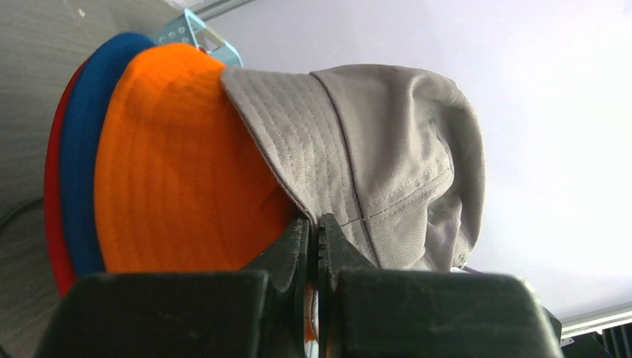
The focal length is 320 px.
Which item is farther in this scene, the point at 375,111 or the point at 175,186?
the point at 375,111

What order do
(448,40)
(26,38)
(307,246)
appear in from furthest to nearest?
(448,40) → (26,38) → (307,246)

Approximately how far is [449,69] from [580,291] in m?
0.65

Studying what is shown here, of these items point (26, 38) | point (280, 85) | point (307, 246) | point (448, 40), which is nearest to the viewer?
point (307, 246)

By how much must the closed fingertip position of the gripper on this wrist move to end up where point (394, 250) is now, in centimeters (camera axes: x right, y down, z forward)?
(4.3, 1.8, 1.6)

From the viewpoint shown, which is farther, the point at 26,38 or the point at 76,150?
the point at 26,38

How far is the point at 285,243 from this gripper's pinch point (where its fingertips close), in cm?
4.8

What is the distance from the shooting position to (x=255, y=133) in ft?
0.46

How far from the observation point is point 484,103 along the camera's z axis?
2.395ft

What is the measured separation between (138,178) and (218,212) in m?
0.04

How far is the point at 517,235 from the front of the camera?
30.92 inches

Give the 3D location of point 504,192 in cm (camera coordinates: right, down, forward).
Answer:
(45.4, 2.6, 76.6)

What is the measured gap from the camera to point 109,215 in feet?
0.47

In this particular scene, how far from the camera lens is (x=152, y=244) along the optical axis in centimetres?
14.6

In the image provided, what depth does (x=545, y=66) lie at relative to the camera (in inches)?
27.80

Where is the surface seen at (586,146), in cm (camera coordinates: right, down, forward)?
(62.4, -7.9, 73.2)

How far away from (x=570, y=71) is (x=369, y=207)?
0.81 m

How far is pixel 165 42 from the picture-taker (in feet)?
1.41

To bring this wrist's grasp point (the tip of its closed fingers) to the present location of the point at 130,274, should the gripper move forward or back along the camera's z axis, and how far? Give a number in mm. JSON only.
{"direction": "back", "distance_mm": 115}

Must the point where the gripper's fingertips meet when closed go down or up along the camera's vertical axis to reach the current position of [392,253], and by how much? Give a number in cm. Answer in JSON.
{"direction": "down", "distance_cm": 1.9}

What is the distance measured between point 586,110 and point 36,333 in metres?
0.98

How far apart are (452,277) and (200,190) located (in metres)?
0.14

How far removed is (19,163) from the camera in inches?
9.11

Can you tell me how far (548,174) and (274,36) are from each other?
714mm

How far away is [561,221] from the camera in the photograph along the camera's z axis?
2.529ft

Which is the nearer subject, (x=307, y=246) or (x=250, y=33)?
(x=307, y=246)

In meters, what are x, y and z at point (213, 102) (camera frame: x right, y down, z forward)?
(-0.052, -0.040, 0.164)
